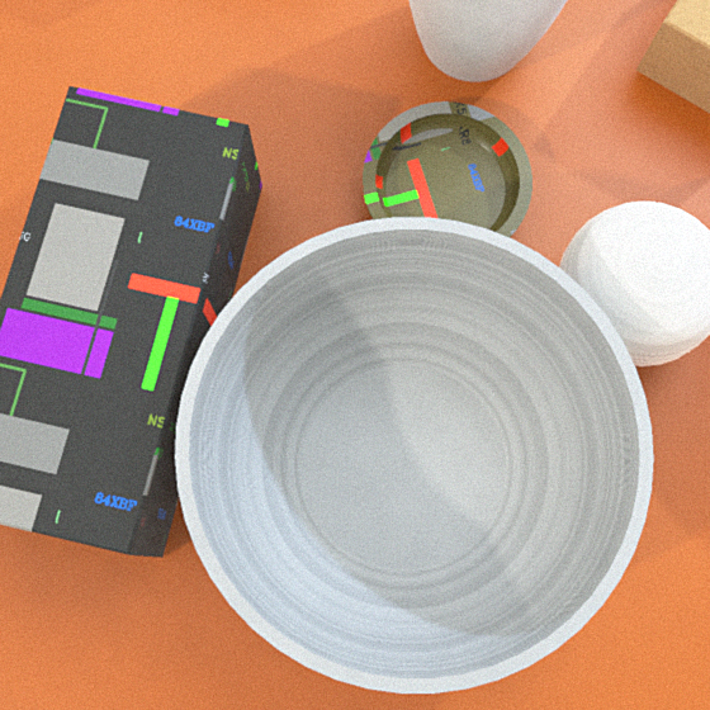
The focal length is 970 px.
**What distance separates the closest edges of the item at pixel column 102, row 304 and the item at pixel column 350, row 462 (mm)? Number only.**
5

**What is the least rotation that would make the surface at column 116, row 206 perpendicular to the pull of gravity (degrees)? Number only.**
0

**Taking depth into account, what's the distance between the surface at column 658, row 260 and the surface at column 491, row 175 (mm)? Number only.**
85

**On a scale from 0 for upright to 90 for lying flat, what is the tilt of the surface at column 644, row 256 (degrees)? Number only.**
78

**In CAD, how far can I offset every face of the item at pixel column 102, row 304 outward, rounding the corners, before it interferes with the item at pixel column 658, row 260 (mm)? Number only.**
111

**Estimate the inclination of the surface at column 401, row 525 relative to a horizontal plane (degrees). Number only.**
0

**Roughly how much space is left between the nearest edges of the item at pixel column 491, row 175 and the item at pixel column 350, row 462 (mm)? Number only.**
19

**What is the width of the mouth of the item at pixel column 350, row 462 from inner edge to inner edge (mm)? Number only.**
131

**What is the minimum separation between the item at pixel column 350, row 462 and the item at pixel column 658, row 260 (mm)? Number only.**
6

